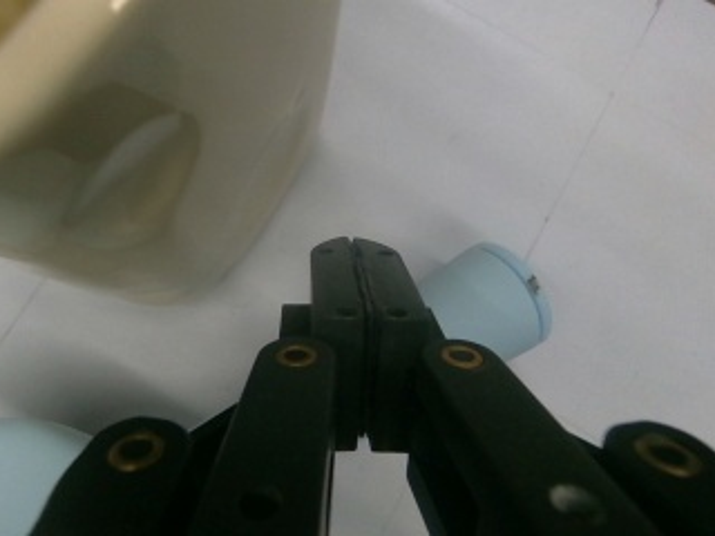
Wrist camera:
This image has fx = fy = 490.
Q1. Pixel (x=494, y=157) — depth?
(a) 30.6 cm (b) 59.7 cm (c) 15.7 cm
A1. c

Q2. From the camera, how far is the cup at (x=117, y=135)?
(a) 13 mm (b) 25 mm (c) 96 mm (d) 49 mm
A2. d

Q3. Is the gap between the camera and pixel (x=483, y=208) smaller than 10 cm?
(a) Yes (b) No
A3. b

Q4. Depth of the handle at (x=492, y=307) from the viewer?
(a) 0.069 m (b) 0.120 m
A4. b

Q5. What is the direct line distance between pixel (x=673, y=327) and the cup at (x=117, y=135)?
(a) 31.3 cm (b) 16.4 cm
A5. b

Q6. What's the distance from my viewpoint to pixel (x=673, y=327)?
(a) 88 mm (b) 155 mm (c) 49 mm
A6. b

